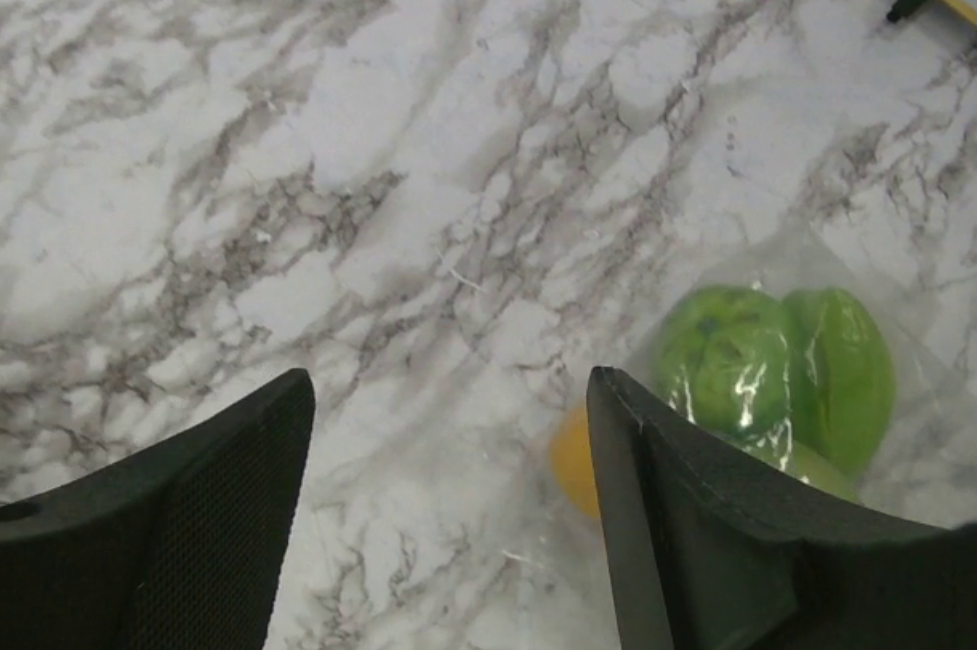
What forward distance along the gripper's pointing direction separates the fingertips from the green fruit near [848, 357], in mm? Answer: 107
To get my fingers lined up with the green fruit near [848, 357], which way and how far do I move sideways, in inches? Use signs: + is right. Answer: 7.3
